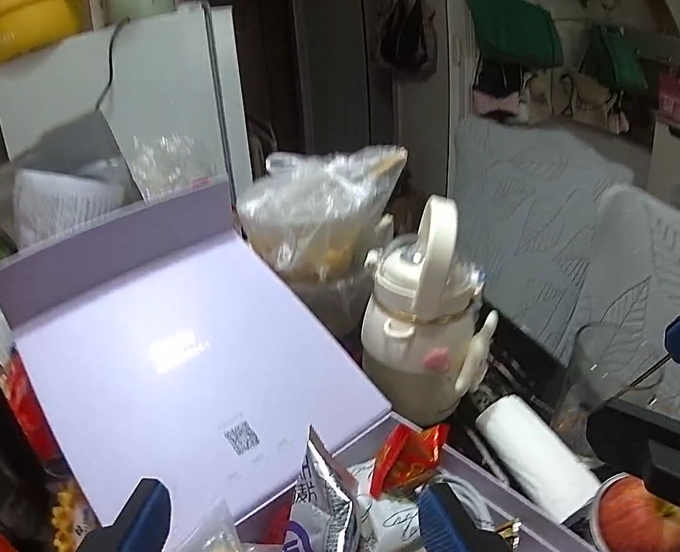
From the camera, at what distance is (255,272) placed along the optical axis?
380 mm

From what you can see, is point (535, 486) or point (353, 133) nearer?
point (535, 486)

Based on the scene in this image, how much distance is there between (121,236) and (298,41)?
3.632 metres

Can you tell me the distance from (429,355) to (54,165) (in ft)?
1.393

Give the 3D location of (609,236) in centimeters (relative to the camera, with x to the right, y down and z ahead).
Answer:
(33.7, -6.7, 48.0)

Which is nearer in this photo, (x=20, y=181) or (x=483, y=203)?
(x=20, y=181)

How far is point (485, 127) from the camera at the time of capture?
0.892 metres

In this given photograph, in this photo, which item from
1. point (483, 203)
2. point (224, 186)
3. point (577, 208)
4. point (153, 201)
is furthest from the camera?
point (483, 203)

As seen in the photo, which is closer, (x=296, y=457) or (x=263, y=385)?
(x=296, y=457)

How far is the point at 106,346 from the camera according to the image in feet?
0.955

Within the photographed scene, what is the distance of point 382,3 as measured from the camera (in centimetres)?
247.6

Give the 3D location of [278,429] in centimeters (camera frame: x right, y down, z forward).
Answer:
(-4.2, 10.5, 28.8)

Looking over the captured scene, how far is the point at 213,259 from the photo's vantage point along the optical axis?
377 mm

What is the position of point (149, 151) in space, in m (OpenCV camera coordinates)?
(-0.272, -0.196, 0.595)

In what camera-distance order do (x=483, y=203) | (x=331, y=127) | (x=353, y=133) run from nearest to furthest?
(x=483, y=203)
(x=353, y=133)
(x=331, y=127)

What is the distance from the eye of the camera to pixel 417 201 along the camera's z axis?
2.323 meters

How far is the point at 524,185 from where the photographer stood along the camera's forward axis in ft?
2.642

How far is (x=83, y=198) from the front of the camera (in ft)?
1.275

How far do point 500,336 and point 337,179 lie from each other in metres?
0.270

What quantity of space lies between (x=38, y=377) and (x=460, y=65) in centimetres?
191.1

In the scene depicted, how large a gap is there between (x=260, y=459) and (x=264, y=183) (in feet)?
0.927

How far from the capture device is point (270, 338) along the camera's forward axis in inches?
13.24

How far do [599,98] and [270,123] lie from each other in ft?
8.588
